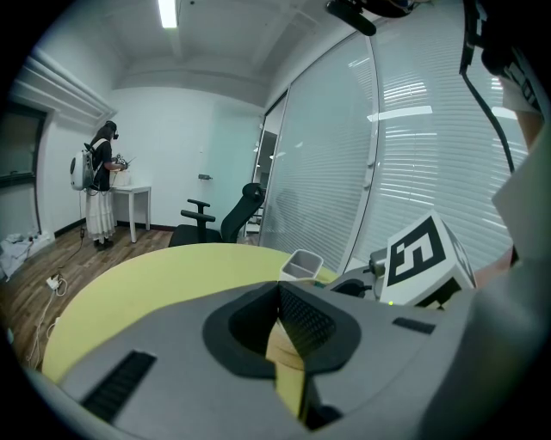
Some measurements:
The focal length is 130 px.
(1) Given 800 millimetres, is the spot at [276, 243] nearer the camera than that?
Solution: Nope
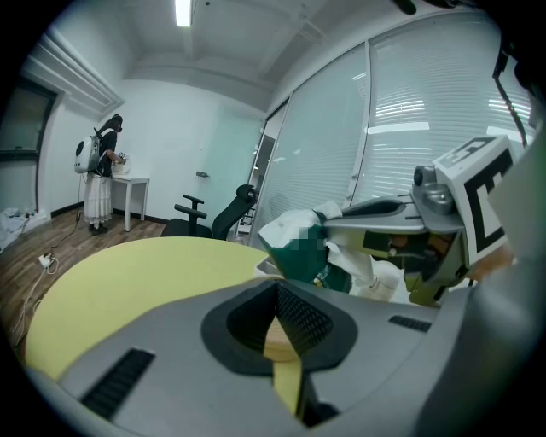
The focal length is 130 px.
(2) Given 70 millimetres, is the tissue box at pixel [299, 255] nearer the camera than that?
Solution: Nope
